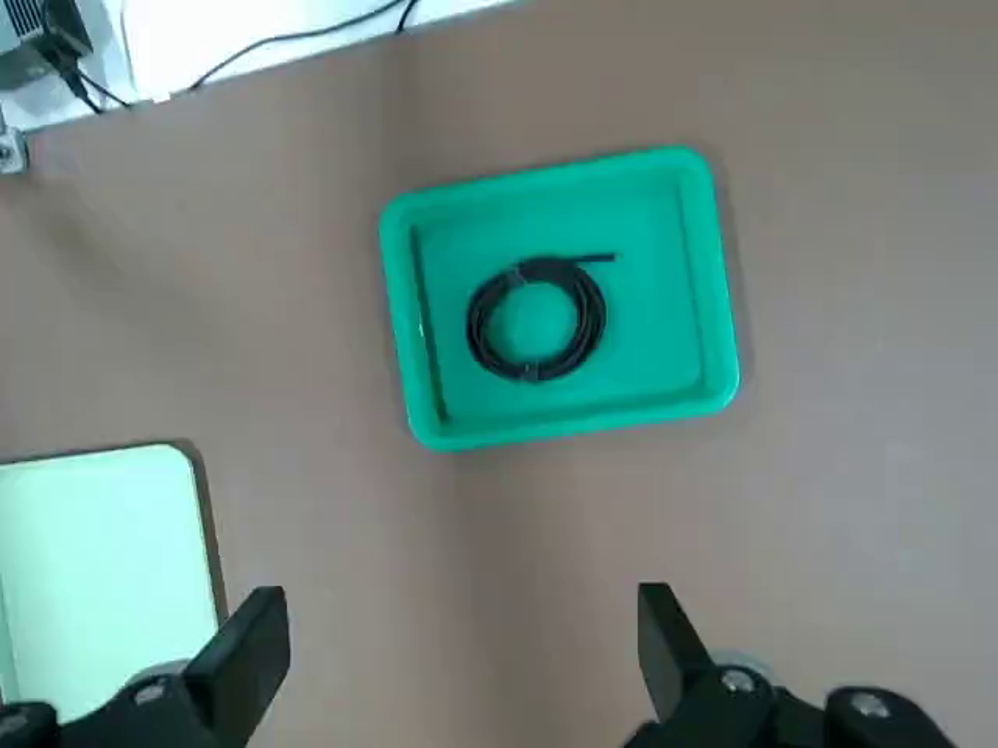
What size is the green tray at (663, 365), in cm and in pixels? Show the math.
Physical size ≈ 33.7 cm
Edges: (392, 323), (723, 275)
Size in the image = √((723 − 392)² + (323 − 275)²) = 334 px
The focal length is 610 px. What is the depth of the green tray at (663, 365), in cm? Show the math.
Depth = focal length × physical size ÷ size in the image = 610 × 33.7 ÷ 334 = 61.5 cm
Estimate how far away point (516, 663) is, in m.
0.650
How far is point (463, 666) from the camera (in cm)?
65.5
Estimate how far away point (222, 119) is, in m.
0.652
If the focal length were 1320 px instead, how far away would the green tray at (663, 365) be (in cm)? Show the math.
Depth = focal length × physical size ÷ size in the image = 1320 × 33.7 ÷ 334 = 133.2 cm
